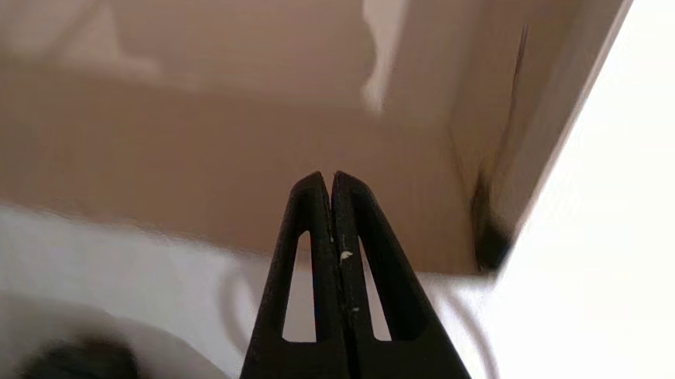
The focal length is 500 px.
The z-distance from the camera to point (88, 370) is 339mm.
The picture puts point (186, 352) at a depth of 388mm.
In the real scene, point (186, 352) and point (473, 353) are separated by 220mm, point to point.
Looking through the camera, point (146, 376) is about 401mm away.
